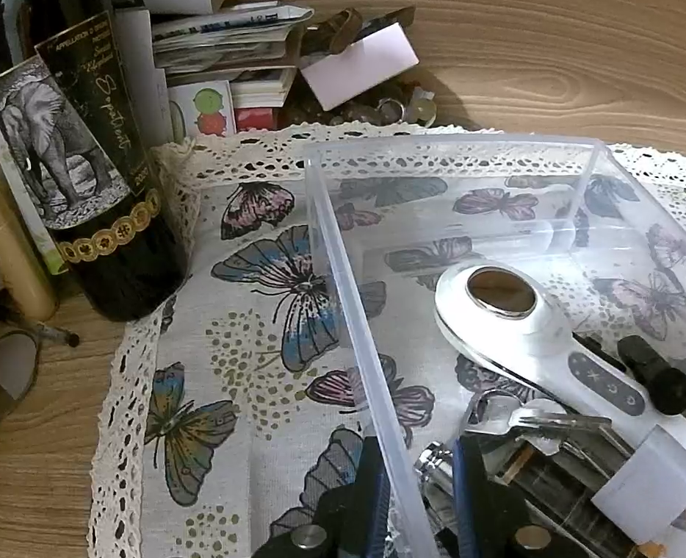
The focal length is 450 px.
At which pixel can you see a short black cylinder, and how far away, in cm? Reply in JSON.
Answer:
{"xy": [656, 368], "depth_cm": 16.1}

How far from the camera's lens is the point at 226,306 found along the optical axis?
235mm

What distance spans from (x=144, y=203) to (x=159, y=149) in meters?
0.046

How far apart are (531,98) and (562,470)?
34.2cm

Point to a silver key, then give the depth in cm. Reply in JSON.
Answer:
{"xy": [535, 422], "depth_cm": 16.4}

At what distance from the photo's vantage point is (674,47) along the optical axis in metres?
0.318

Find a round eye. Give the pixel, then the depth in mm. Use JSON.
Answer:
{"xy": [519, 318], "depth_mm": 172}

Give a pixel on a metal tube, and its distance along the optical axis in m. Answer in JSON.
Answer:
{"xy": [436, 462], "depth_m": 0.164}

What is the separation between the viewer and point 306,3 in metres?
0.308

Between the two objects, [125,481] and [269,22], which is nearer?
[125,481]

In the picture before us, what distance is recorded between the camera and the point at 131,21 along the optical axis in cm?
18.5

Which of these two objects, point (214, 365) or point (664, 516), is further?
point (214, 365)

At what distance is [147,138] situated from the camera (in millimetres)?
240

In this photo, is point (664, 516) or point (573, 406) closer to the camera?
point (664, 516)

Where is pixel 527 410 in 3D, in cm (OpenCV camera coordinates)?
(7.6, 5.4, 17.0)

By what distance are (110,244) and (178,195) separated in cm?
7.6

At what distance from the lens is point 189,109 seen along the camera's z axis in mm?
248

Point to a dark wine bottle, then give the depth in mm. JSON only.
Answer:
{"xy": [80, 155], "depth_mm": 177}

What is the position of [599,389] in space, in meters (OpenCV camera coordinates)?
(0.107, 0.045, 0.162)

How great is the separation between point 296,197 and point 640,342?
21.7cm

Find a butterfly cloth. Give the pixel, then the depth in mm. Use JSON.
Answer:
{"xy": [249, 332], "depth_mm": 223}

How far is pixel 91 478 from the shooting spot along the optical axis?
0.178 meters

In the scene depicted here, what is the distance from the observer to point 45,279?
24.7 cm
